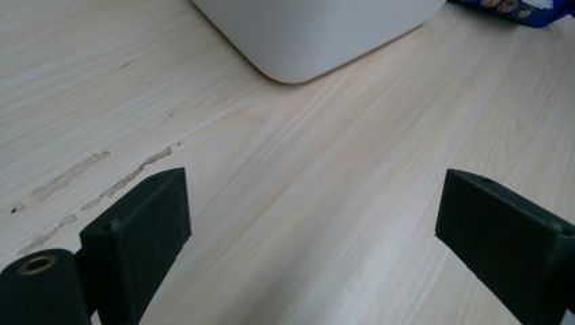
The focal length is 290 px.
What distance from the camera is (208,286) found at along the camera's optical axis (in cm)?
15.8

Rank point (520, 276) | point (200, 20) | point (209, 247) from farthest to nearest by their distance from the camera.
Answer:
point (200, 20)
point (209, 247)
point (520, 276)

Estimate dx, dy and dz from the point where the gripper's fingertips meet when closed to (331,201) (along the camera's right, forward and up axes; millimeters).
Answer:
(20, 86, -20)

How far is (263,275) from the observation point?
6.56 inches

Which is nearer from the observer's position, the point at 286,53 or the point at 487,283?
the point at 487,283

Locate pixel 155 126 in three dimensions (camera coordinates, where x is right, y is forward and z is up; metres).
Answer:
(-0.090, 0.201, 0.024)

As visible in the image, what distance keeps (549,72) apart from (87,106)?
18.34 inches

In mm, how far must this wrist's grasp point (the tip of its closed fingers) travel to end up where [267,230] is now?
80

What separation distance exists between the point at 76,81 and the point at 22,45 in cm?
5.3

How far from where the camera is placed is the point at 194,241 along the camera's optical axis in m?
0.168

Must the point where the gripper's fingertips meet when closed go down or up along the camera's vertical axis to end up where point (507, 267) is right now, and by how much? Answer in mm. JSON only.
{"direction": "down", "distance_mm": 19}

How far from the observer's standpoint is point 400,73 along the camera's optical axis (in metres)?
0.281

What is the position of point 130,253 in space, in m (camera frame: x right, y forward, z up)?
(-0.035, 0.065, -0.021)

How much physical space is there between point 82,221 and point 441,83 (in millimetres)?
314

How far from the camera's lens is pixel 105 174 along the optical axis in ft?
0.584

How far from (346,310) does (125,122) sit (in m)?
0.184

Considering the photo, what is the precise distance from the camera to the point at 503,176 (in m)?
0.241

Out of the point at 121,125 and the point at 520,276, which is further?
the point at 121,125

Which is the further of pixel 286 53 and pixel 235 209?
pixel 286 53

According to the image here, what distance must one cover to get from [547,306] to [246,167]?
162 millimetres

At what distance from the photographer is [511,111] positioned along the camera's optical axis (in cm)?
28.6

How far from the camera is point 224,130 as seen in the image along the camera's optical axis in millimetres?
210

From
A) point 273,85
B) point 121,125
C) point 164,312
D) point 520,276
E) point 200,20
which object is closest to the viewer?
point 520,276

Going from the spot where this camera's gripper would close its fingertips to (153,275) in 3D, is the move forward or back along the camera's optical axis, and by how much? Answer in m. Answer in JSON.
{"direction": "back", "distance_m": 0.037}

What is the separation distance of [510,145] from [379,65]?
13.8 centimetres

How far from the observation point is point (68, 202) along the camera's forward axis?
0.544 ft

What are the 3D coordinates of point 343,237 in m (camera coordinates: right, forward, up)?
(0.037, 0.187, -0.048)
